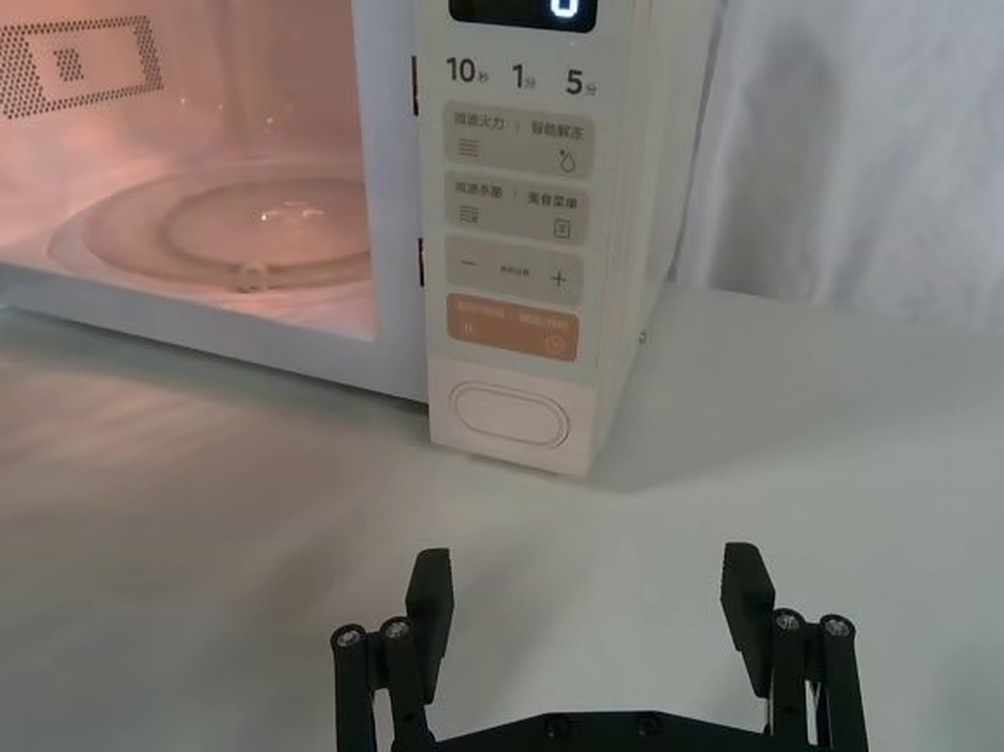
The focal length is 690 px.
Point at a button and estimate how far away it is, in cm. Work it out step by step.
Pixel: (513, 415)
Endpoints: (451, 402), (568, 425)
Size in the image = √((568 − 451)² + (425 − 402)²) = 119 px
Physical size ≈ 5.7 cm
Depth = focal length × physical size / size in the image = 690 × 5.7 / 119 = 33.1 cm
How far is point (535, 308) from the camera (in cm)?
28.6
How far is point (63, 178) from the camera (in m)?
0.48
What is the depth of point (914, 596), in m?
0.29
